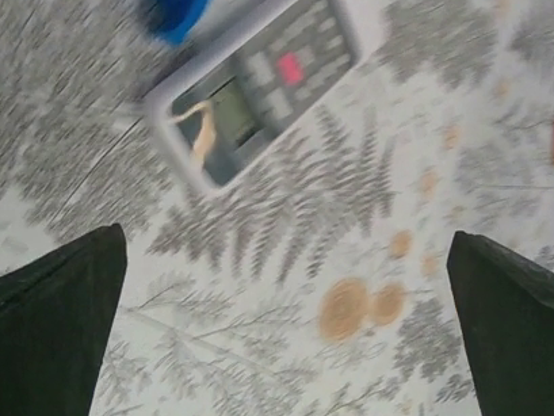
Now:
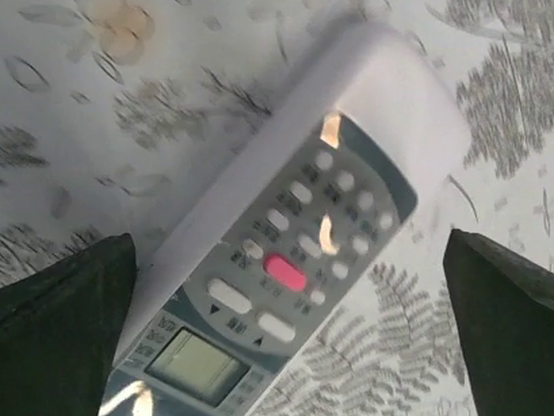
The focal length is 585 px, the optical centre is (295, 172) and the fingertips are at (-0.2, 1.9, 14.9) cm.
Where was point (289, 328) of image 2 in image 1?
[286, 106]
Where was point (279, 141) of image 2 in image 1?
out of view
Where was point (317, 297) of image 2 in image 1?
[302, 94]
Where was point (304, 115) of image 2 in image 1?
out of view
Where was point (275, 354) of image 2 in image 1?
[273, 125]
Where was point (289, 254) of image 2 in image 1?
[295, 55]
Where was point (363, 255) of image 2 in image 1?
[330, 77]
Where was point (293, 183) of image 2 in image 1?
[304, 12]
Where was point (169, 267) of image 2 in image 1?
[234, 36]
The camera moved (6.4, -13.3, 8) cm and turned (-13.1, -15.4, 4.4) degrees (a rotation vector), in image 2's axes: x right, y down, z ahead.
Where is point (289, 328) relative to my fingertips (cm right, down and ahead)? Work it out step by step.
In image 1: (286, 106)
Lens distortion: small
With the camera's turn undone = (286, 106) rotated by (13.1, 15.4, -4.4) degrees = (440, -46)
Shift in y = -46 - 328 = -374 px
Pixels from centre = -46 - 172 = -218 px
Depth = (focal length × move down - pixels from centre × move ahead) / shift = (585 × (-13.3) - (-218) × 8) / (-374) = (-7780.5 - (-1744)) / (-374) = -6036.5 / (-374) = 16.1 cm
Right of the camera = (x - centre x) × depth / focal length = (289 - 295) × 16.1 / 585 = -0.2 cm
Down from the camera = (y - centre y) × depth / focal length = (328 - 172) × 16.1 / 585 = 4.3 cm
Offset = (right, down, depth) - fingertips = (-0.2, 4.3, 16.1) - (-0.2, 1.9, 14.9) = (0.0, 2.4, 1.2) cm
Would closing now pinch that exact spot? no
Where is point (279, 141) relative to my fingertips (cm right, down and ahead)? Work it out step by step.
In image 1: out of view, so can't triangulate
Estimated depth ≈ 14.7 cm
Right of the camera = (x - centre x) × depth / focal length = (279 - 295) × 14.7 / 585 = -0.4 cm
Down from the camera = (y - centre y) × depth / focal length = (141 - 172) × 14.7 / 585 = -0.8 cm
Offset = (right, down, depth) - fingertips = (-0.4, -0.8, 14.7) - (-0.2, 1.9, 14.9) = (-0.2, -2.7, -0.2) cm
Would closing now pinch that exact spot? no
